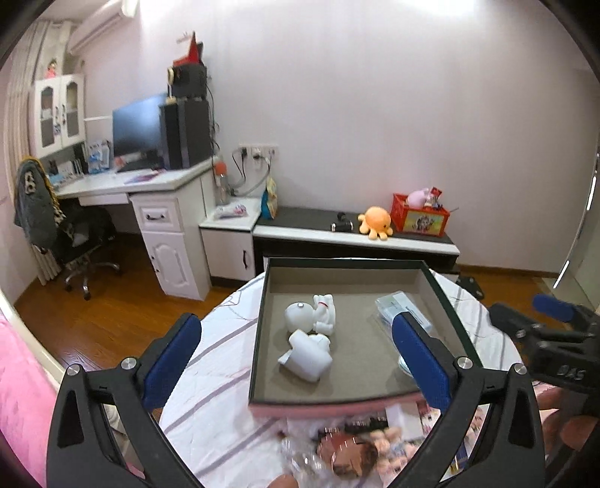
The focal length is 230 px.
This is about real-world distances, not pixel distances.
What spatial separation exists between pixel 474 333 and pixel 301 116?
1.287m

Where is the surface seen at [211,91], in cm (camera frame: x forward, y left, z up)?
(110.7, 50.7, 95.0)

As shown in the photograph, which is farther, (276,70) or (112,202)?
(276,70)

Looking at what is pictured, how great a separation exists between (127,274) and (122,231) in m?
0.624

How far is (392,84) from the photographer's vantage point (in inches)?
39.31

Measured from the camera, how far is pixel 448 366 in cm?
6.1

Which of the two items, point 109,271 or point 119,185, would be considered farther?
point 109,271

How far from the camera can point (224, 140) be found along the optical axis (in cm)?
128.2

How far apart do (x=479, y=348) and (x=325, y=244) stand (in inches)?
36.21

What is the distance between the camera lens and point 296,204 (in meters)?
1.458

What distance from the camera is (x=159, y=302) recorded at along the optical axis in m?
1.232

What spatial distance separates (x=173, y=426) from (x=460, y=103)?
1.800m

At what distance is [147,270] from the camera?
1462 mm

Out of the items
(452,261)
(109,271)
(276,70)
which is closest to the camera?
(276,70)

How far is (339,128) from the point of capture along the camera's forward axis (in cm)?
118.7

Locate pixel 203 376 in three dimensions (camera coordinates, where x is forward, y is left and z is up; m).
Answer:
(0.243, 0.115, -0.163)

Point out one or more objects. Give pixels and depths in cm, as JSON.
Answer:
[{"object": "shallow dark-rimmed tray", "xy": [259, 330], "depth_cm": 26.3}]

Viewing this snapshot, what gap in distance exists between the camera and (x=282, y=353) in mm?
282
